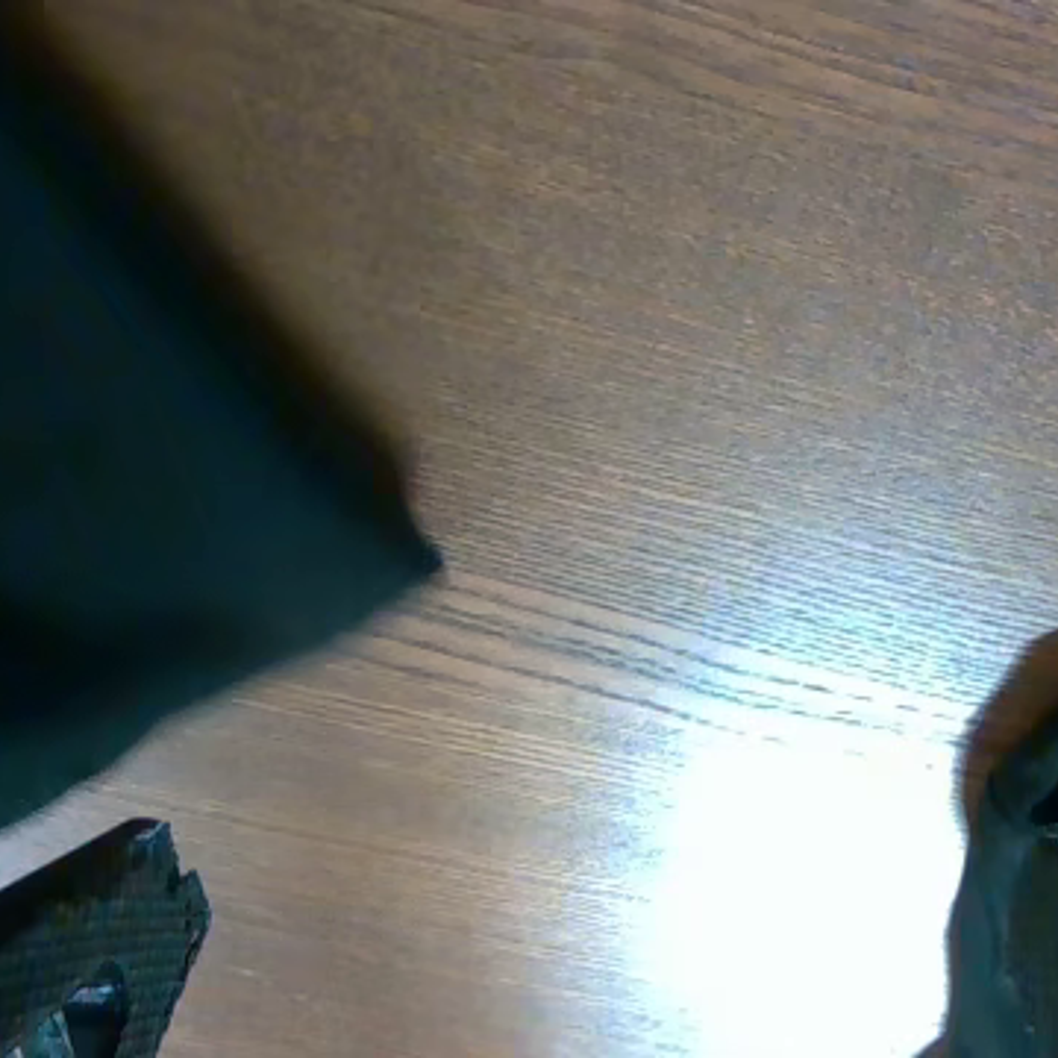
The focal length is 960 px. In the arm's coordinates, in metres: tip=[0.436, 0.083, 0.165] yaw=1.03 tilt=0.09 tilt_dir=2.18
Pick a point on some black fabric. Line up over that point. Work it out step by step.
Black fabric: pixel (30, 518)
Where the gripper would land: (581, 434)
Gap right in the image ≈ -0.150 m
Gap up in the image ≈ -0.021 m
Image right, in the arm's axes = (cos(yaw), sin(yaw)) = (cos(1.03), sin(1.03)) = (0.515, 0.857)
Image up, in the arm's axes = (-sin(yaw), cos(yaw)) = (-0.857, 0.515)
Move = gap right * image right + gap up * image up = -0.150 * (0.515, 0.857) + (-0.021) * (-0.857, 0.515) = (-0.059, -0.139) m
Goal = tip + move = (0.436, 0.083) + (-0.059, -0.139) = (0.377, -0.056) m
Length of the move = sqrt((-0.059)^2 + (-0.139)^2) = 0.151 m
Already lined up (within 0.02 m)? 0.151 >= 0.02, so no
